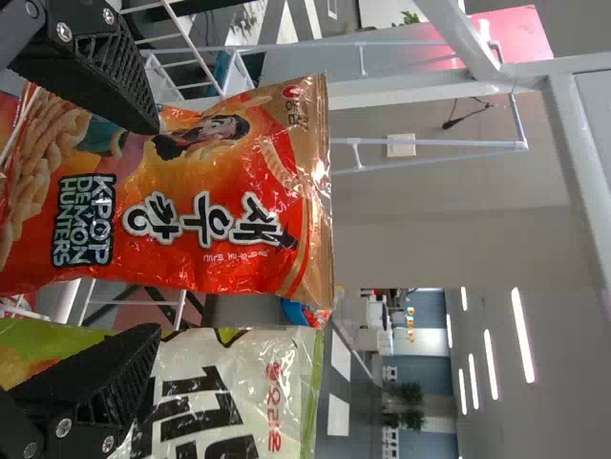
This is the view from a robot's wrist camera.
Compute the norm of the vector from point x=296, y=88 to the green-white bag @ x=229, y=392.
Roughly 197 millimetres.
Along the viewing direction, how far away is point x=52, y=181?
Roughly 212 millimetres.
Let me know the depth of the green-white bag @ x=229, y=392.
Roughly 191 millimetres.
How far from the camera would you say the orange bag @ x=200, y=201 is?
Roughly 212 millimetres.
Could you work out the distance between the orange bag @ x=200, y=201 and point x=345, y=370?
Roughly 6364 millimetres.
